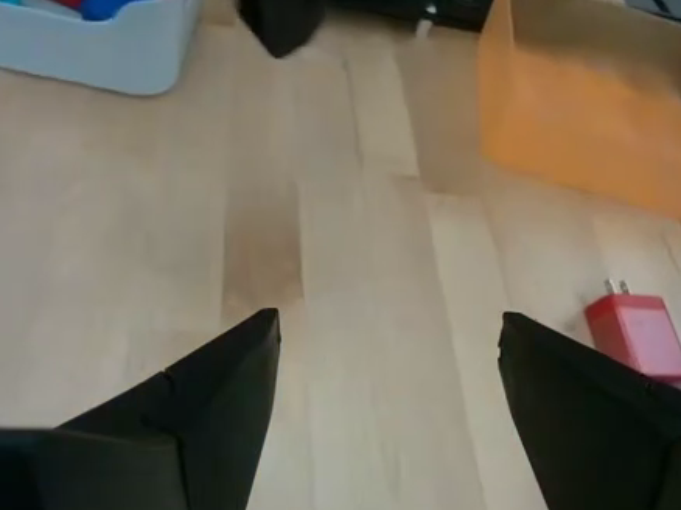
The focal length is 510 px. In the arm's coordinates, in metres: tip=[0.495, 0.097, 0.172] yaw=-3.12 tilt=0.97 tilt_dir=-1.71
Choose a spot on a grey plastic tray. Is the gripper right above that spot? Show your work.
Grey plastic tray: pixel (89, 44)
Where the gripper would land: (283, 475)
Error right in the picture ~ -0.143 m
Error up in the picture ~ 0.230 m
Picture right, in the arm's axes = (cos(yaw), sin(yaw)) = (cos(-3.12), sin(-3.12)) = (-1.000, -0.022)
Picture up, in the arm's axes = (-sin(yaw), cos(yaw)) = (0.022, -1.000)
Move = error right * picture right + error up * picture up = -0.143 * (-1.000, -0.022) + 0.230 * (0.022, -1.000) = (0.148, -0.227) m
New position = tip + move = (0.495, 0.097) + (0.148, -0.227) = (0.643, -0.130) m
Length of the move = sqrt(0.148**2 + (-0.227)**2) = 0.271 m
Lined up (within 0.02 m)? 0.271 >= 0.02, so no
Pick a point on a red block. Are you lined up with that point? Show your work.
Red block: pixel (635, 333)
Where the gripper would land: (283, 475)
Error right in the picture ~ 0.214 m
Error up in the picture ~ 0.086 m
Picture right, in the arm's axes = (cos(yaw), sin(yaw)) = (cos(-3.12), sin(-3.12)) = (-1.000, -0.022)
Picture up, in the arm's axes = (-sin(yaw), cos(yaw)) = (0.022, -1.000)
Move = error right * picture right + error up * picture up = 0.214 * (-1.000, -0.022) + 0.086 * (0.022, -1.000) = (-0.212, -0.091) m
New position = tip + move = (0.495, 0.097) + (-0.212, -0.091) = (0.283, 0.006) m
Length of the move = sqrt((-0.212)**2 + (-0.091)**2) = 0.231 m
Lined up (within 0.02 m)? 0.231 >= 0.02, so no
